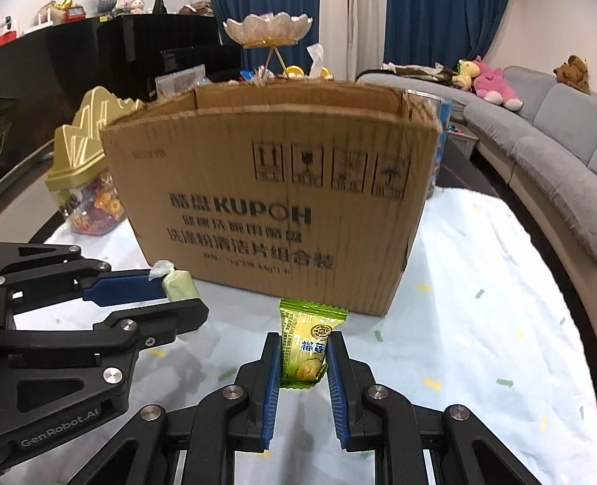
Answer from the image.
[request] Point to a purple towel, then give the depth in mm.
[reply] I can't see the purple towel here.
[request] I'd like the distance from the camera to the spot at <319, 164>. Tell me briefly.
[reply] Maybe 135 millimetres.
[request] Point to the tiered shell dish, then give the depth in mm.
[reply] <273, 32>, 438 millimetres
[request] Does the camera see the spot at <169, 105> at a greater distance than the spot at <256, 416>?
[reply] yep
